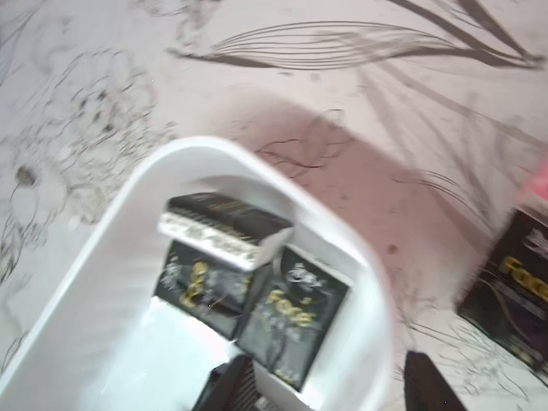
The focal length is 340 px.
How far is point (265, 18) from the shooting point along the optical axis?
0.259 m

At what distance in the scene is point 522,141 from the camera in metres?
0.183

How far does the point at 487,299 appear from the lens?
0.543 feet

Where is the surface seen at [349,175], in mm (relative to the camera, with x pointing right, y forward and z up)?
(51, 222, 19)

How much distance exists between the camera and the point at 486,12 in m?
0.197

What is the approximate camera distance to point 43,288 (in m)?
0.306

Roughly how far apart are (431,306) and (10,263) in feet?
1.081

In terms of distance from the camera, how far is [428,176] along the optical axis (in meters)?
0.202

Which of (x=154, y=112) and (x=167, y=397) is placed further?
(x=154, y=112)

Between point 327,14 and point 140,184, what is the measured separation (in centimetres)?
16.7

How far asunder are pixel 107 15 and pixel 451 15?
0.939 ft

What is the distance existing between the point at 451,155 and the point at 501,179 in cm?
3.2

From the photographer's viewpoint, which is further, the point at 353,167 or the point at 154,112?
the point at 154,112

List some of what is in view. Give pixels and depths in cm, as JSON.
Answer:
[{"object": "storage box", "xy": [220, 152], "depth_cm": 19.6}]

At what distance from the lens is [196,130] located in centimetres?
27.0

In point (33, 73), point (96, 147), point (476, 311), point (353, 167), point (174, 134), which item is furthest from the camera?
point (33, 73)

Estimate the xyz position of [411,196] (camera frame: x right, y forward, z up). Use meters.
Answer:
(0.087, 0.205, 0.006)

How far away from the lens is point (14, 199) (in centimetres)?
32.9
